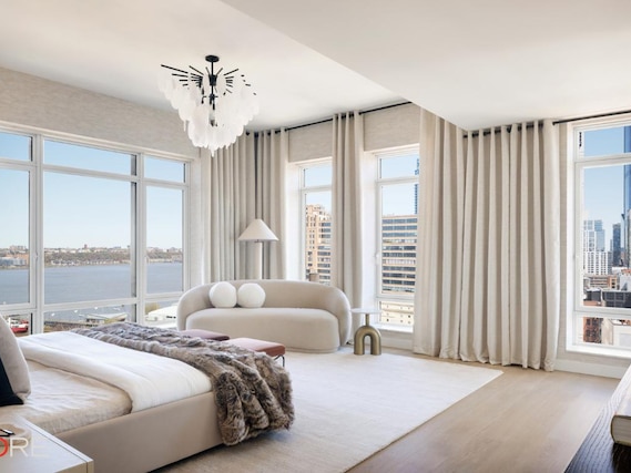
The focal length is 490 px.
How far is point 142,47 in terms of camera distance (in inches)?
157

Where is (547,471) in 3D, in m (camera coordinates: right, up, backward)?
(1.20, -1.22, -2.55)

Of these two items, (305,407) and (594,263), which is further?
(594,263)

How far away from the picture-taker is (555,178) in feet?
15.2

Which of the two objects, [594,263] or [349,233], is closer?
[594,263]

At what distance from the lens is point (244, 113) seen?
12.9 feet

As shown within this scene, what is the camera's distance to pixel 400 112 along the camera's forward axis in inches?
224

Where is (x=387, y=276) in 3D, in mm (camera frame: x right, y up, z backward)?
(902, -500, -6138)

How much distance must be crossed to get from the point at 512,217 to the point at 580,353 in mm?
1395

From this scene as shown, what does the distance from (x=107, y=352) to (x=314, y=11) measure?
2.35m

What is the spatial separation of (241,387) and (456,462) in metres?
1.23

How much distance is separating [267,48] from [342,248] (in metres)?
2.77

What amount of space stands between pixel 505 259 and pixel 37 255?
15.4 ft

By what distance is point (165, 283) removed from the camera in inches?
243

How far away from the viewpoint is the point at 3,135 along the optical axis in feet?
15.4

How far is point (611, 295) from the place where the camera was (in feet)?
15.2

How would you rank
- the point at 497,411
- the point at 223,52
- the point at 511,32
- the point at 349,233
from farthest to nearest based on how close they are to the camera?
the point at 349,233 > the point at 223,52 > the point at 497,411 > the point at 511,32

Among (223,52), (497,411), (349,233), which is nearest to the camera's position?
(497,411)

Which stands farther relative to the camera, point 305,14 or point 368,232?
point 368,232

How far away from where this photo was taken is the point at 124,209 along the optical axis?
575 centimetres

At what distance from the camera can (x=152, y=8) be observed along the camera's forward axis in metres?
3.34

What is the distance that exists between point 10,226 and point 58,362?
2.62 metres

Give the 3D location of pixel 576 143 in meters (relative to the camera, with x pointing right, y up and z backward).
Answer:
(2.54, 0.91, -4.82)
